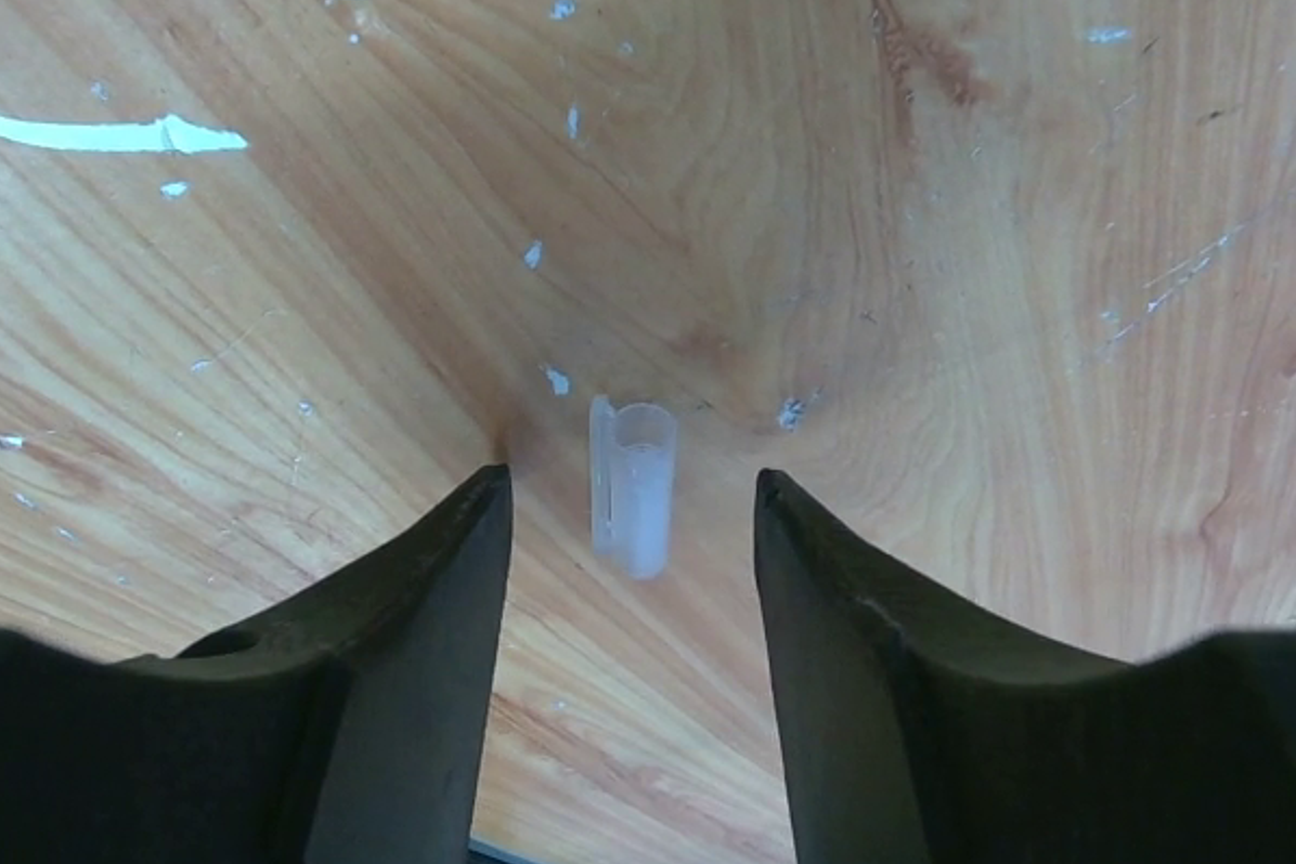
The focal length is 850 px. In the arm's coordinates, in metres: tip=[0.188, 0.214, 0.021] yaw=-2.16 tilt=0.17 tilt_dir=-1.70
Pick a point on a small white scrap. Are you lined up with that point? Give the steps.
Small white scrap: pixel (1102, 35)
Where the gripper would land: (599, 463)
Error right in the image: about 0.066 m
Error up in the image: about 0.076 m
Image right, in the arm's axes = (cos(yaw), sin(yaw)) = (cos(-2.16), sin(-2.16)) = (-0.556, -0.831)
Image up, in the arm's axes = (-sin(yaw), cos(yaw)) = (0.831, -0.556)
Move = error right * image right + error up * image up = 0.066 * (-0.556, -0.831) + 0.076 * (0.831, -0.556) = (0.026, -0.097) m
New position = tip + move = (0.188, 0.214) + (0.026, -0.097) = (0.214, 0.117) m
Length of the move = sqrt(0.026^2 + (-0.097)^2) = 0.100 m
Lined up (within 0.02 m)? 0.100 >= 0.02, so no
